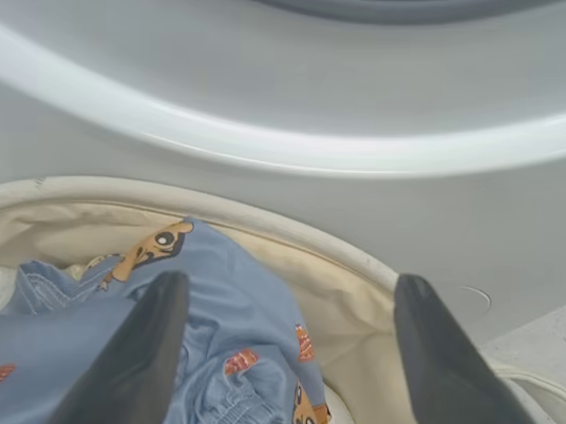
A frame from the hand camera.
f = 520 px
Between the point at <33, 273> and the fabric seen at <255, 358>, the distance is 0.145m.
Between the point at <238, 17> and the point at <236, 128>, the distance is 0.065m.
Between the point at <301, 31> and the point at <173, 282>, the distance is 0.160m.
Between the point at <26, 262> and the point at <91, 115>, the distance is 0.105m.
